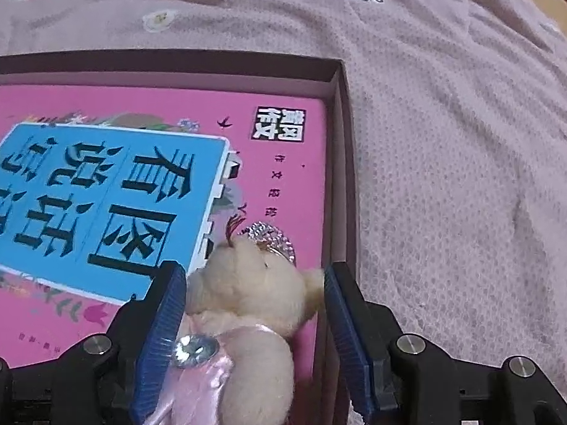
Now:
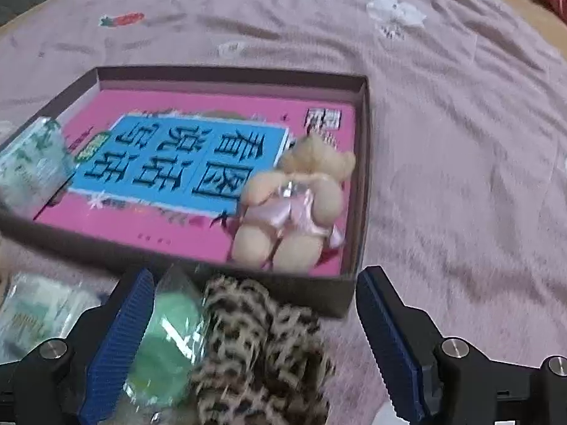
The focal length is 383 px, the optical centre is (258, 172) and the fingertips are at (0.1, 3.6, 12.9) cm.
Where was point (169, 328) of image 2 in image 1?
out of view
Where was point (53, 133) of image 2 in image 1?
out of view
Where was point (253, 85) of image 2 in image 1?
[184, 74]
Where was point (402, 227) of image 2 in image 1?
[400, 311]
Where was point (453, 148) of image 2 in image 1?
[463, 168]
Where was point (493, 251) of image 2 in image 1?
[521, 337]
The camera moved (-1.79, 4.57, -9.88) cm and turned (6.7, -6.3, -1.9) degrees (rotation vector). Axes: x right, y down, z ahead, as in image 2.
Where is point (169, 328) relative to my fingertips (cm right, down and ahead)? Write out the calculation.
In image 1: out of view, so can't triangulate
Depth ≈ 14.9 cm
Right of the camera ≈ -3.8 cm
Down from the camera ≈ 6.6 cm
Offset = (right, down, depth) − fingertips = (-3.8, 6.6, 14.9) − (0.1, 3.6, 12.9) = (-3.9, 3.0, 2.0) cm
Would closing now pinch that exact spot? no
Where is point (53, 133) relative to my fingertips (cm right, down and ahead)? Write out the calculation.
In image 1: out of view, so can't triangulate
Depth ≈ 26.2 cm
Right of the camera ≈ -15.7 cm
Down from the camera ≈ -2.9 cm
Offset = (right, down, depth) − fingertips = (-15.7, -2.9, 26.2) − (0.1, 3.6, 12.9) = (-15.8, -6.5, 13.3) cm
Would closing now pinch that exact spot? no
